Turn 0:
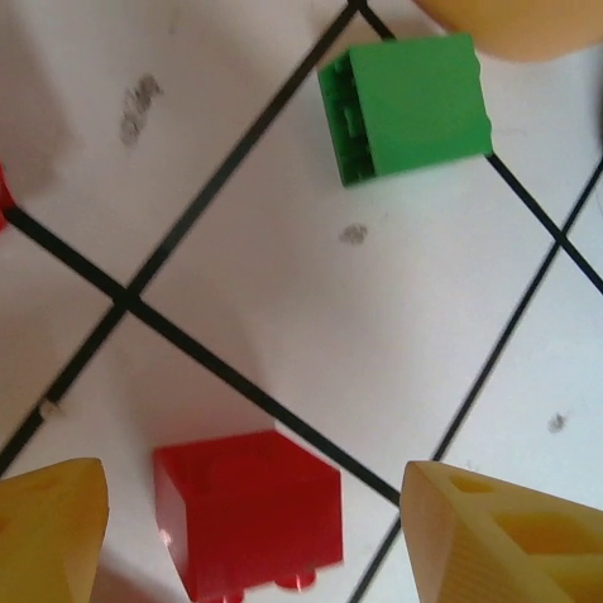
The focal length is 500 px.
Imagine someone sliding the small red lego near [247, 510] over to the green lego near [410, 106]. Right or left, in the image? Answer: Right
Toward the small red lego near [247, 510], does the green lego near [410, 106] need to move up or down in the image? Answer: Down
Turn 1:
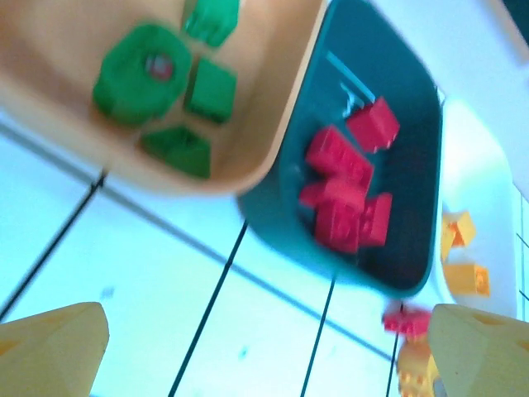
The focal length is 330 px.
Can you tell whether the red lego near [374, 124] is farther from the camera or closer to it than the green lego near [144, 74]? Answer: Farther
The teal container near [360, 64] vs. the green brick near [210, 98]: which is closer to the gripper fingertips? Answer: The green brick
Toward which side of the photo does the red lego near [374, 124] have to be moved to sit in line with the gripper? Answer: Left
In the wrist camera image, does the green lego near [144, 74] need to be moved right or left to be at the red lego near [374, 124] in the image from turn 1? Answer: Right
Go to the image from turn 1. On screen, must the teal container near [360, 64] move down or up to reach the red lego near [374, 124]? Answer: Down
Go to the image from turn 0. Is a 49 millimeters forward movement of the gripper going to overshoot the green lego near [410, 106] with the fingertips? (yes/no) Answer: No
